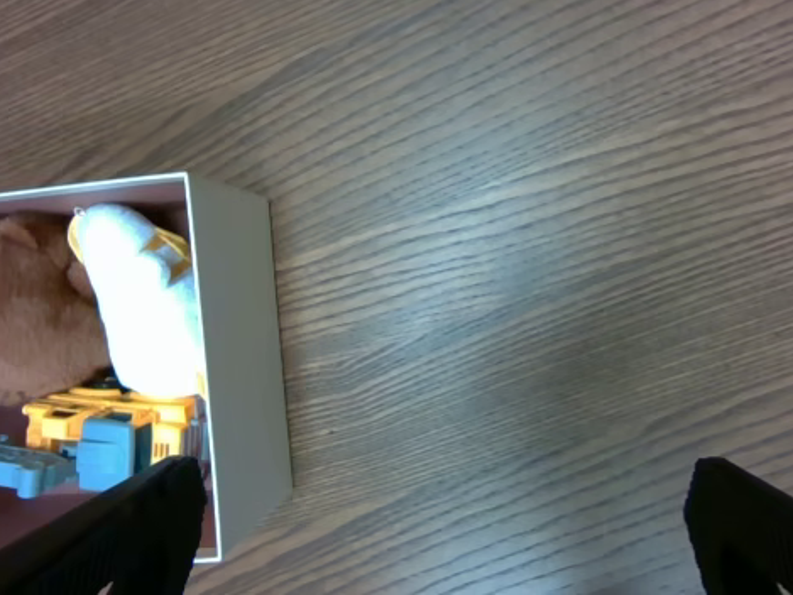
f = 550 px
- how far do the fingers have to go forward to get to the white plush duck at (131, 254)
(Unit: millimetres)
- Roughly 207 mm.
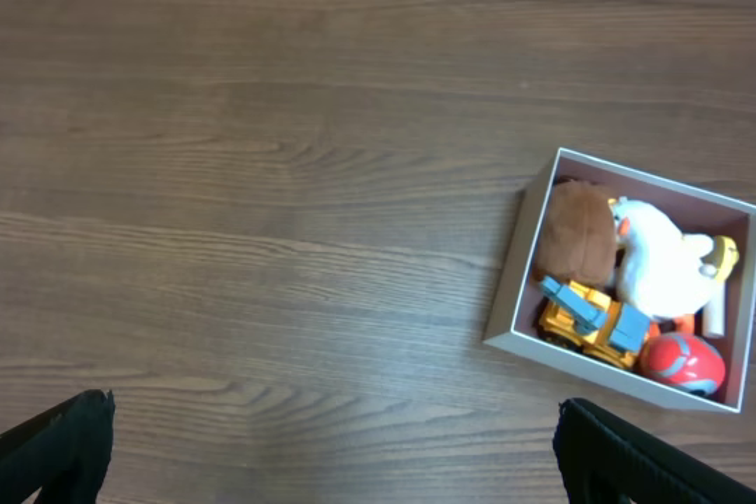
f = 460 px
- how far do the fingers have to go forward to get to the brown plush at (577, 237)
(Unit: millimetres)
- Roughly 311 mm.
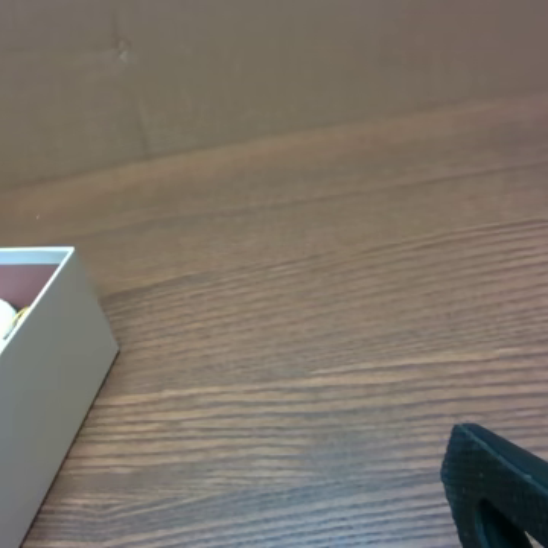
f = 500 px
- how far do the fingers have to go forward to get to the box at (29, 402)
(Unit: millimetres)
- Roughly 137 mm.
